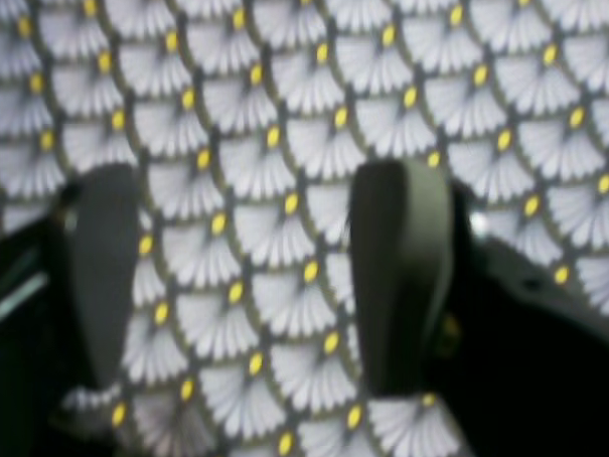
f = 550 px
From where the picture was taken, the spot at pixel (210, 439) is about 0.187 metres away.
The distance of the spot at pixel (497, 64) from the spot at pixel (19, 109) is about 0.186 metres.
Measured point to point, the spot at pixel (216, 312) and the spot at pixel (98, 118) are 0.089 metres apart.
As far as I can tell, the spot at pixel (229, 132) is 0.208 metres from the camera.
The spot at pixel (216, 312) is at a depth of 0.196 metres.
Measured from the camera, the spot at pixel (98, 118) is 0.206 metres away.
The camera is separated from the spot at pixel (19, 109) by 0.205 metres.
From the viewpoint of this photo, the spot at pixel (35, 419) is 0.083 metres away.
